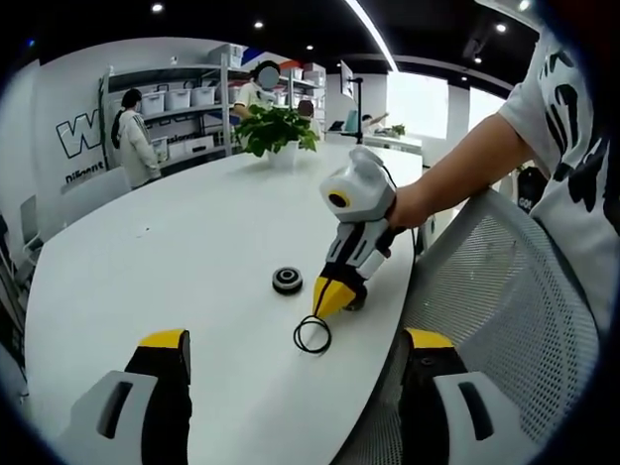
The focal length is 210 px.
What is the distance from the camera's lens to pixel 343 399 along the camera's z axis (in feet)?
0.523

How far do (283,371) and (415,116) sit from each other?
582.6 centimetres

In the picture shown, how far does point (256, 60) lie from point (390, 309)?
4198 mm

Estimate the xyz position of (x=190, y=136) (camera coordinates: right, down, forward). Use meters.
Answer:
(-1.662, -1.369, 2.393)

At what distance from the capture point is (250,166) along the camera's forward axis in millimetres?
985

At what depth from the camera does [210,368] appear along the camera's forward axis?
0.588 feet

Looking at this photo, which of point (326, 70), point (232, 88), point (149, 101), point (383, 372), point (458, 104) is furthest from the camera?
point (326, 70)

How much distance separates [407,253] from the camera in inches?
14.68

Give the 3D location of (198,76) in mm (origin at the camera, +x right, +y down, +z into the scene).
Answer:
(-1478, -2127, 1960)

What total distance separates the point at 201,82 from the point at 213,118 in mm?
614

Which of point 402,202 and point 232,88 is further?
point 232,88

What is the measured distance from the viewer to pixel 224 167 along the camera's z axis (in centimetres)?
100.2

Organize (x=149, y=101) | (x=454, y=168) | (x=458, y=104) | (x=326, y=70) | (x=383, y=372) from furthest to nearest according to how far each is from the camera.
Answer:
1. (x=326, y=70)
2. (x=458, y=104)
3. (x=149, y=101)
4. (x=454, y=168)
5. (x=383, y=372)

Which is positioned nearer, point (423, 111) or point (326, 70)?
point (423, 111)

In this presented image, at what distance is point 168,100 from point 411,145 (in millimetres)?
3528

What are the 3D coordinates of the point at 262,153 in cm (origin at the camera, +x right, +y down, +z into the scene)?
(-20.7, -35.0, 86.2)

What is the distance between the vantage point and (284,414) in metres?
0.144

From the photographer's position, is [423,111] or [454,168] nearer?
[454,168]

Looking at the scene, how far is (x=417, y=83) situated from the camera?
151.92 inches

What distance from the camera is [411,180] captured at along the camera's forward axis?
32.01 inches

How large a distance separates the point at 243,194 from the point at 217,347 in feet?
1.662

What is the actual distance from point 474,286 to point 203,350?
338 mm

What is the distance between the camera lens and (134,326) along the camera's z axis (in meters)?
0.202
